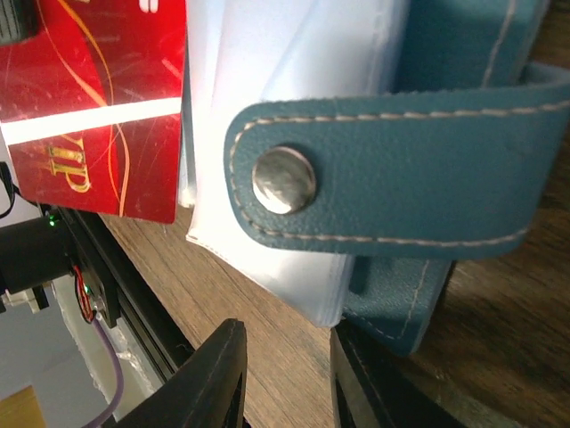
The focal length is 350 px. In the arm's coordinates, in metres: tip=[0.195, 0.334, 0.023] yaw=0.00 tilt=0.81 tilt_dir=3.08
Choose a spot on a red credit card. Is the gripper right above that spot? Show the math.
Red credit card: at (92, 88)
Going straight down, the gripper lands at: (319, 318)
Gap right in the picture ~ -0.061 m
Gap up in the picture ~ 0.064 m
Picture right, in the arm's axes = (cos(yaw), sin(yaw)) = (cos(0.00), sin(0.00)) = (1.000, 0.000)
Picture up, in the arm's axes = (-sin(yaw), cos(yaw)) = (0.000, 1.000)
Move = gap right * picture right + gap up * picture up = -0.061 * (1.000, 0.000) + 0.064 * (0.000, 1.000) = (-0.061, 0.064) m
Goal = tip + move = (0.195, 0.334) + (-0.061, 0.064) = (0.134, 0.398) m
Distance to move = sqrt((-0.061)**2 + 0.064**2) = 0.088 m
Lined up (within 0.02 m)? 0.088 >= 0.02, so no
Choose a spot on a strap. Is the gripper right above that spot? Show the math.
Strap: at (428, 174)
Going straight down, the gripper lands at: (319, 318)
Gap right in the picture ~ 0.035 m
Gap up in the picture ~ 0.056 m
Picture right, in the arm's axes = (cos(yaw), sin(yaw)) = (cos(0.00), sin(0.00)) = (1.000, 0.000)
Picture up, in the arm's axes = (-sin(yaw), cos(yaw)) = (0.000, 1.000)
Move = gap right * picture right + gap up * picture up = 0.035 * (1.000, 0.000) + 0.056 * (0.000, 1.000) = (0.035, 0.056) m
Goal = tip + move = (0.195, 0.334) + (0.035, 0.056) = (0.230, 0.390) m
Distance to move = sqrt(0.035**2 + 0.056**2) = 0.066 m
Lined up (within 0.02 m)? 0.066 >= 0.02, so no
